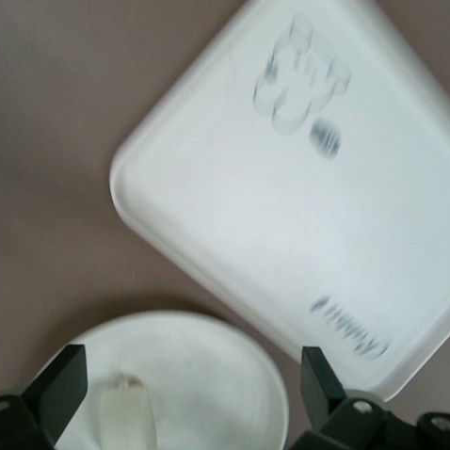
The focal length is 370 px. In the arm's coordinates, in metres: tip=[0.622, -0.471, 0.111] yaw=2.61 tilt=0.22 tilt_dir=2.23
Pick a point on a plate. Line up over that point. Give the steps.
Plate: pixel (216, 388)
Spot straight below the gripper: (172, 289)
Error right in the picture ≈ 0.032 m
Error up in the picture ≈ -0.086 m
Picture right, in the arm's axes = (cos(yaw), sin(yaw)) = (cos(2.61), sin(2.61)) = (-0.862, 0.507)
Picture up, in the arm's axes = (-sin(yaw), cos(yaw)) = (-0.507, -0.862)
Move = error right × picture right + error up × picture up = 0.032 × (-0.862, 0.507) + (-0.086) × (-0.507, -0.862) = (0.016, 0.090) m
Goal = tip + move = (0.622, -0.471) + (0.016, 0.090) = (0.638, -0.381) m
Length of the move = √(0.016² + 0.090²) = 0.091 m
Lined up before moving (within 0.02 m)? 0.091 ≥ 0.02, so no
